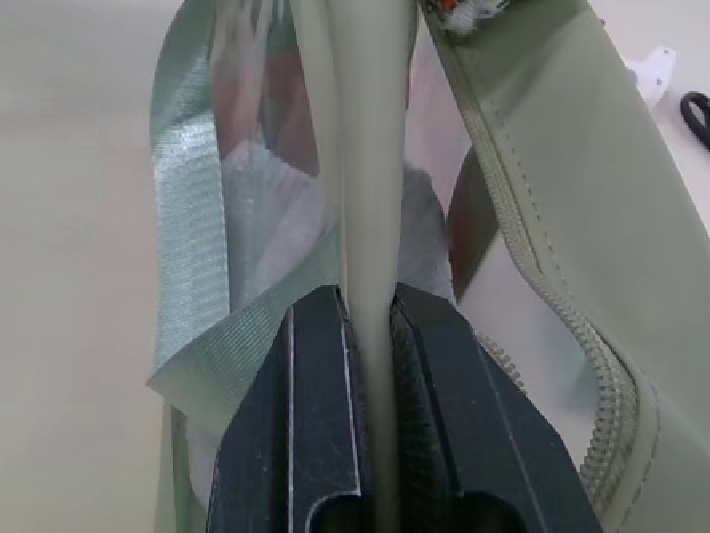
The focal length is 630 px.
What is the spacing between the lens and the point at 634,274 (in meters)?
0.113

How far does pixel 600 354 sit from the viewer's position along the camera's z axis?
3.85 inches

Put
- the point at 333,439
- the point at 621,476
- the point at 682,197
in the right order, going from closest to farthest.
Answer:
the point at 333,439 → the point at 621,476 → the point at 682,197

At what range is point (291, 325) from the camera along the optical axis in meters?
0.078

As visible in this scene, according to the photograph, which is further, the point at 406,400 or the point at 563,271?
the point at 563,271

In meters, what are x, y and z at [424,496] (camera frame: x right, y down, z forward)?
(0.007, 0.024, 0.066)

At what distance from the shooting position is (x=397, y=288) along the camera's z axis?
8.8 centimetres

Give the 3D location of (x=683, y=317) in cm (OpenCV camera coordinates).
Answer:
(5.4, 0.8, 10.8)

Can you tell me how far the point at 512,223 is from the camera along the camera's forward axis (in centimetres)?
11.8

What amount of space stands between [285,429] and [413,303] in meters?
0.027

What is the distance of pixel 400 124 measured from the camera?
104 mm

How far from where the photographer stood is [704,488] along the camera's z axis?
0.293ft

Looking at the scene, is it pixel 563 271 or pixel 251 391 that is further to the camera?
pixel 563 271

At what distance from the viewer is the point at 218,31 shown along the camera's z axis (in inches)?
7.39

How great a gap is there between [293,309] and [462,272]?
5.2 cm

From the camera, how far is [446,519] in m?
0.061

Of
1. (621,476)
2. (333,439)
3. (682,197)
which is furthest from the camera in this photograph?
(682,197)

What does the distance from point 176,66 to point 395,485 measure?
0.528ft

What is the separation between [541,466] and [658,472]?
0.111ft

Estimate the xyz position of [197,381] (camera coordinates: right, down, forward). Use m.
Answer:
(-0.031, 0.023, 0.123)

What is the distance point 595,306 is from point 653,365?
0.042 feet

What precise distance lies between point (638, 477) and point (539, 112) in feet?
0.241

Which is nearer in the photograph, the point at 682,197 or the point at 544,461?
the point at 544,461
